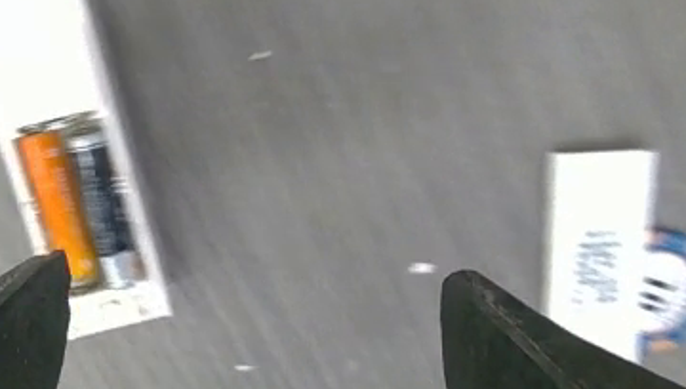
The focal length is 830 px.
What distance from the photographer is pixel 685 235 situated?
10.39 inches

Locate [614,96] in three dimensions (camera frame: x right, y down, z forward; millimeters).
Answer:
(79, -29, 248)

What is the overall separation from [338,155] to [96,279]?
3.01 inches

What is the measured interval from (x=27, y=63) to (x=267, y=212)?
80 mm

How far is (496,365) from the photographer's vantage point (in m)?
0.11

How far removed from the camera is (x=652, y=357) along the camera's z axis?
0.899ft

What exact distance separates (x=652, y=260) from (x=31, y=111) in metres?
0.19

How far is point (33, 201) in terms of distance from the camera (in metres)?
0.21

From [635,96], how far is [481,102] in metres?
0.05

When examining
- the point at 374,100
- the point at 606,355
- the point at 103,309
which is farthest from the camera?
the point at 374,100

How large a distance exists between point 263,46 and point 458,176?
0.226ft

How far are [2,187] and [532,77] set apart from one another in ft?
0.51

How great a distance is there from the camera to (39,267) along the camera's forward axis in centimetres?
13.1

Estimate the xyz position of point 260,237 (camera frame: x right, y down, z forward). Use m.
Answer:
(-0.025, 0.013, 0.242)

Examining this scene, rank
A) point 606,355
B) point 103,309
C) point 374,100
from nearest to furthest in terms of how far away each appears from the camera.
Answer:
point 606,355 → point 103,309 → point 374,100

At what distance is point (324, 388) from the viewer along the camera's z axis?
258 mm

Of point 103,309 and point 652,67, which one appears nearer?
point 103,309

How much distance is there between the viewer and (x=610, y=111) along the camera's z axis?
24.9 cm

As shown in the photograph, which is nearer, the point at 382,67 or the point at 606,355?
the point at 606,355

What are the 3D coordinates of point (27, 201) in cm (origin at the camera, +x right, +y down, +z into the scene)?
(-8.1, 0.2, 20.6)

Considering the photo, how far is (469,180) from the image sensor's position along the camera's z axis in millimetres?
248

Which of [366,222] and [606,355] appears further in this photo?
[366,222]

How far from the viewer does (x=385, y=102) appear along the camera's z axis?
0.24 metres
